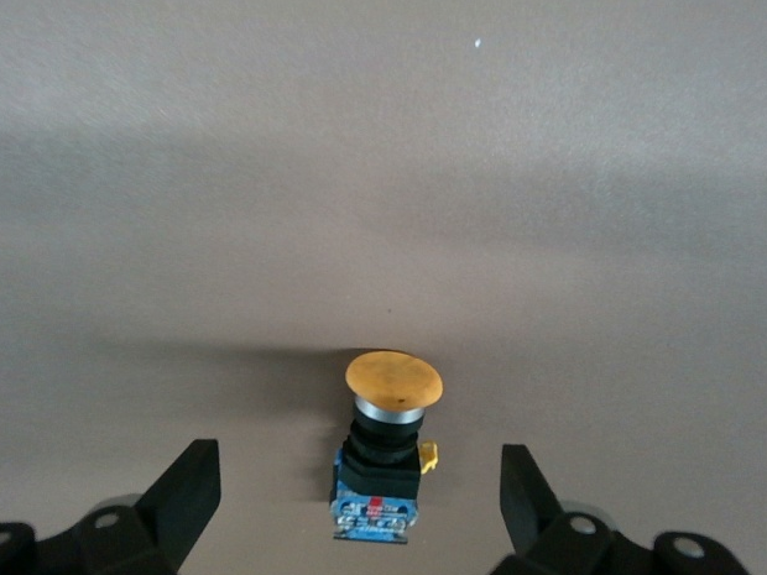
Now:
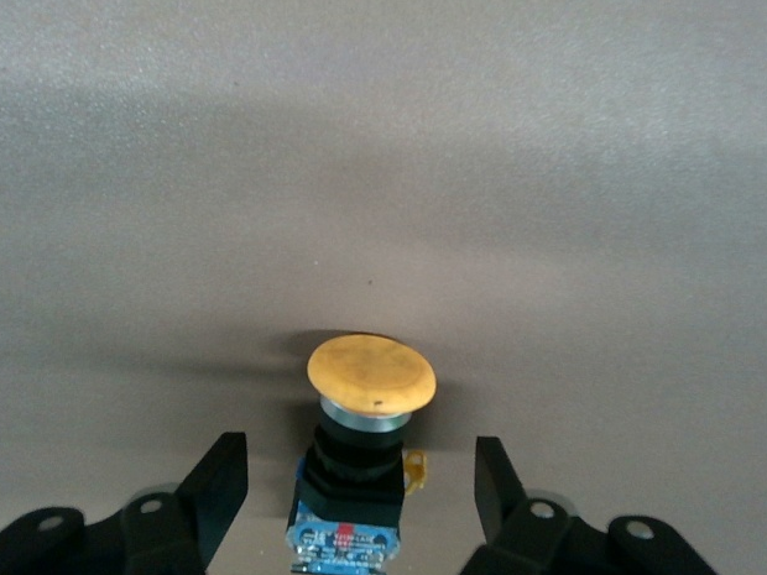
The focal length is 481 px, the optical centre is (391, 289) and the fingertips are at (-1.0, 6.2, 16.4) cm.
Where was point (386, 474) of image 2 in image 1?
[407, 457]
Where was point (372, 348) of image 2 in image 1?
[394, 361]
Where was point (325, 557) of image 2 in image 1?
[360, 525]
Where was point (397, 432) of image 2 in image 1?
[416, 423]
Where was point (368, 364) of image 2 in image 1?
[391, 373]
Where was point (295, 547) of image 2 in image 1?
[336, 518]
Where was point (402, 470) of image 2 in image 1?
[418, 454]
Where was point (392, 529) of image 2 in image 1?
[412, 501]
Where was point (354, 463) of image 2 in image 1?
[382, 449]
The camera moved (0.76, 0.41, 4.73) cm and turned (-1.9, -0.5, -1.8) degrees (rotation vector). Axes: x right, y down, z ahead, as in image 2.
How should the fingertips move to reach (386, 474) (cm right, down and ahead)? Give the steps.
Same point in image 1: (407, 457)
Lens distortion: small
Without the rotation = (407, 457) rotated by (1.9, 0.5, 1.8) degrees = (406, 440)
Disparity in y = 440 - 474 = -34 px
Pixels from centre = 440 - 289 = 151 px
Depth = (focal length · move down - pixels from centre · move ahead) / disparity = (481 · 0.41 - 151 · 4.73) / (-34) = (197.21 - 714.23) / (-34) = -517.02 / (-34) = 15.2 cm
Right of the camera = (x - centre x) · depth / focal length = (386 - 391) · 15.2 / 481 = -0.2 cm
Down from the camera = (y - centre y) · depth / focal length = (474 - 289) · 15.2 / 481 = 5.8 cm
From the fingertips = (right, down, depth) - fingertips = (-0.2, 5.8, 15.2) - (-1.0, 6.2, 16.4) = (0.8, -0.4, -1.2) cm
Is that point where the fingertips would close? yes
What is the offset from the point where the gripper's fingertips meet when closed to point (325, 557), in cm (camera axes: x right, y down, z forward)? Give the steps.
Same point in image 1: (360, 525)
Lens distortion: small
Without the rotation = (360, 525) rotated by (1.9, 0.5, 1.8) degrees = (358, 504)
Disparity in y = 504 - 557 = -53 px
Pixels from centre = 504 - 289 = 215 px
Depth = (focal length · move down - pixels from centre · move ahead) / disparity = (481 · 0.41 - 215 · 4.73) / (-53) = (197.21 - 1016.95) / (-53) = -819.74 / (-53) = 15.5 cm
Right of the camera = (x - centre x) · depth / focal length = (325 - 391) · 15.5 / 481 = -2.1 cm
Down from the camera = (y - centre y) · depth / focal length = (557 - 289) · 15.5 / 481 = 8.6 cm
From the fingertips = (right, down, depth) - fingertips = (-2.1, 8.6, 15.5) - (-1.0, 6.2, 16.4) = (-1.1, 2.4, -0.9) cm
Is that point where the fingertips would close? no
